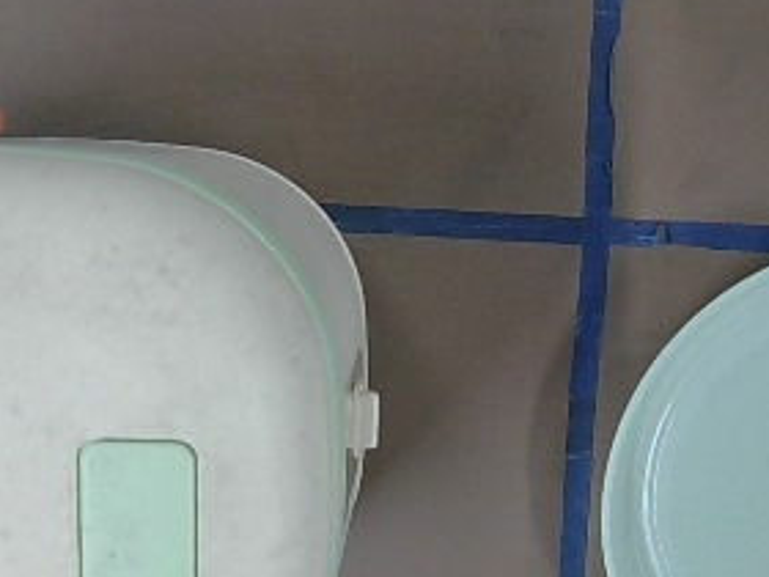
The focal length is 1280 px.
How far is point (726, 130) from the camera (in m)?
0.458
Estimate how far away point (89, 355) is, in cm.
28.0
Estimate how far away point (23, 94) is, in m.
0.447
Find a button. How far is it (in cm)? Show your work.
Position in the image: (135, 482)
Endpoints: (81, 535), (196, 535)
Span in the image = 196 - 81 = 115 px
Actual span ~ 2.5 cm
Depth = focal length * actual span / span in the image = 1280 * 2.5 / 115 = 27.8 cm
